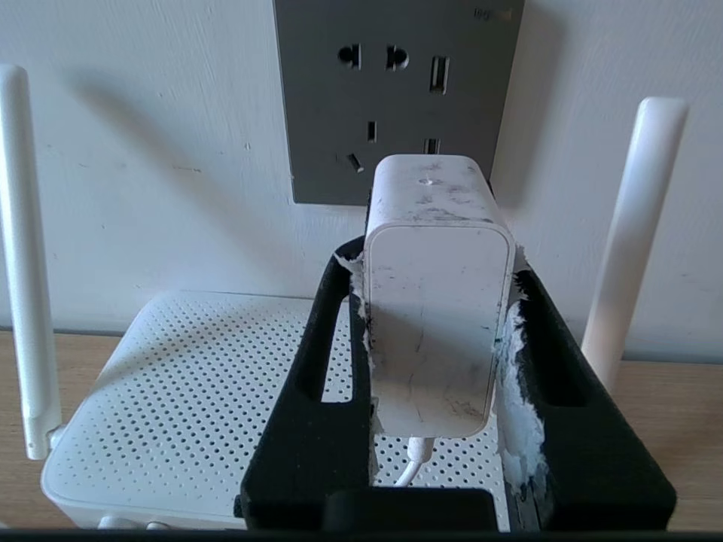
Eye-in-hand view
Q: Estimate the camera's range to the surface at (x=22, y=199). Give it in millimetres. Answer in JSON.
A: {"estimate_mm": 207}
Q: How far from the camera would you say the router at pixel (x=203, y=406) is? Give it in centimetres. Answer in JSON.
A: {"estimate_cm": 23.7}
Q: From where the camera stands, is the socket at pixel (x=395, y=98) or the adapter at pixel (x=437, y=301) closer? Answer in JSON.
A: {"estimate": "adapter"}
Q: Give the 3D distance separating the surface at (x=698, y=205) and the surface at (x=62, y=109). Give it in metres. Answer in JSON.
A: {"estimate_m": 0.312}
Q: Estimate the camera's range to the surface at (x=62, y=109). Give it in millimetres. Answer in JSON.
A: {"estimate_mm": 225}
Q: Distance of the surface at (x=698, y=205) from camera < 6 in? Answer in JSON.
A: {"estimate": false}
